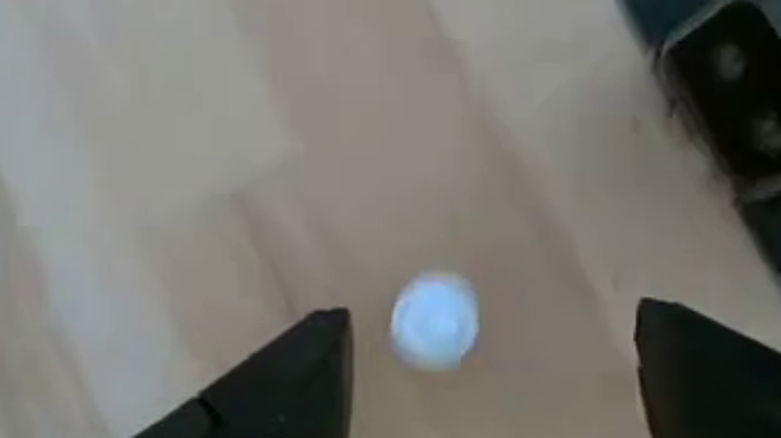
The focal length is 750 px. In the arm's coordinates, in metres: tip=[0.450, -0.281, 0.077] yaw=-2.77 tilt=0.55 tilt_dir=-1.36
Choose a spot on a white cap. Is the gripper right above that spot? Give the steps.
White cap: pixel (438, 321)
Going straight down, the gripper lands at: (460, 327)
Gap right in the picture ≈ -0.004 m
Gap up in the picture ≈ 0.001 m
Picture right, in the arm's axes = (cos(yaw), sin(yaw)) = (cos(-2.77), sin(-2.77)) = (-0.932, -0.363)
Picture up, in the arm's axes = (-sin(yaw), cos(yaw)) = (0.363, -0.932)
Move = gap right × picture right + gap up × picture up = -0.004 × (-0.932, -0.363) + 0.001 × (0.363, -0.932) = (0.004, 0.001) m
Target = tip + move = (0.450, -0.281) + (0.004, 0.001) = (0.454, -0.280) m
Length of the move = √(0.004² + 0.001²) = 0.004 m
Lined up (within 0.02 m)? 0.004 < 0.02, so yes
